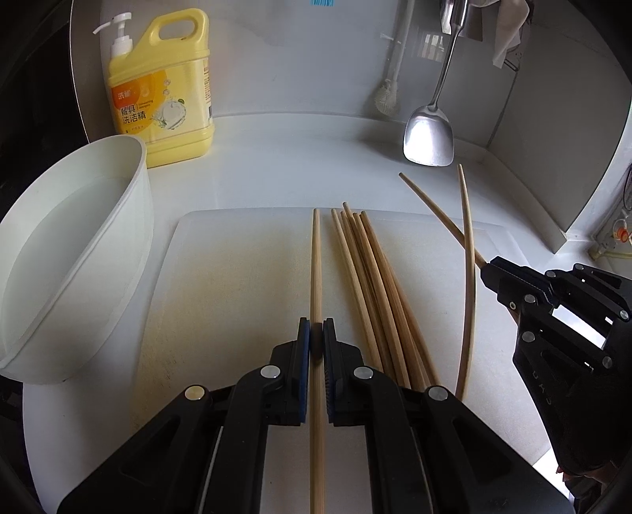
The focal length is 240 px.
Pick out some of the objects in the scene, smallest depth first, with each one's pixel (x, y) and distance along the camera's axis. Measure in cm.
1. white cutting board: [232, 286]; 16.3 cm
2. metal spatula: [428, 137]; 30.1 cm
3. white brush: [386, 98]; 30.9 cm

